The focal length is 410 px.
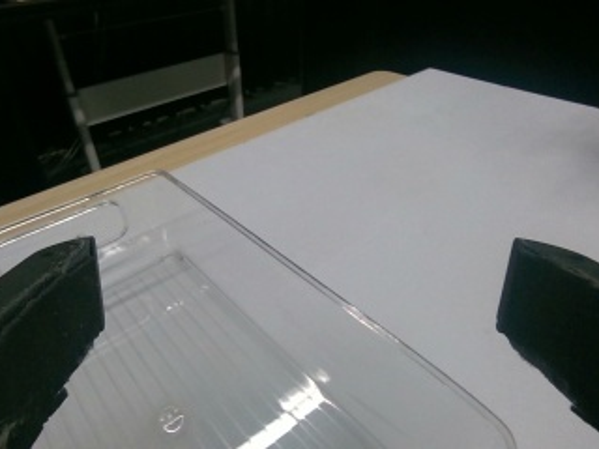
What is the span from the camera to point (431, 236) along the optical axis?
356mm

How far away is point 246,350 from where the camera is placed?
0.259m

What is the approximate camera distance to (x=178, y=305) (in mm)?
288

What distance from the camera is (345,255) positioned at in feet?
1.101

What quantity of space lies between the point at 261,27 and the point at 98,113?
1.133 m

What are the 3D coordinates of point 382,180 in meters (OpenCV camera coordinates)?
(0.085, -0.045, 0.429)

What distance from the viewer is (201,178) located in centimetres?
42.9

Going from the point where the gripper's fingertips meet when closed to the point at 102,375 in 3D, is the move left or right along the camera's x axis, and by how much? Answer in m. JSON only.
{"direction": "left", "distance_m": 0.122}

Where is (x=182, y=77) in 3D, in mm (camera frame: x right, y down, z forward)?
(-567, -711, 1923)

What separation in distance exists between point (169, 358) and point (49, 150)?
184.0cm

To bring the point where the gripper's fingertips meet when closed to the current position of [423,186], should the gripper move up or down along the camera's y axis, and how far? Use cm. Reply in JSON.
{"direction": "up", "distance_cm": 4.6}

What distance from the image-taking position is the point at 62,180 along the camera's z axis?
1.779 metres

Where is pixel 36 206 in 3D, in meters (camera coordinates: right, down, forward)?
(-0.279, -0.019, 0.407)

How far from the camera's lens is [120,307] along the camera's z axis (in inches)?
11.18

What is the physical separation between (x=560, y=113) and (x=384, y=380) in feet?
1.602

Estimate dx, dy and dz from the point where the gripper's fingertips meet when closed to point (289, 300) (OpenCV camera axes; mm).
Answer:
(-7, 47, 182)

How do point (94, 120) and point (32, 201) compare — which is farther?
point (94, 120)

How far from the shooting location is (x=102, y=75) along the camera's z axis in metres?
1.860

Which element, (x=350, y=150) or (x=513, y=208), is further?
(x=350, y=150)

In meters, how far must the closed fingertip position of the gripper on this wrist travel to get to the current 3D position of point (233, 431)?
0.153

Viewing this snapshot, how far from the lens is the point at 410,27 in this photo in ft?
2.952

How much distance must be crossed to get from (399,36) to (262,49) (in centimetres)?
169.2

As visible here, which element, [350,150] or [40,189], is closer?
[350,150]

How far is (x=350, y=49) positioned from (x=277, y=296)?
1.007 m

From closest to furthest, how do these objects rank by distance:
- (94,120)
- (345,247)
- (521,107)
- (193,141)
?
1. (345,247)
2. (193,141)
3. (521,107)
4. (94,120)

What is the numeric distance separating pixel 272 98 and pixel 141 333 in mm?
2397

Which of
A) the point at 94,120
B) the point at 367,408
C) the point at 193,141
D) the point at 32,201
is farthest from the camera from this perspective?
the point at 94,120
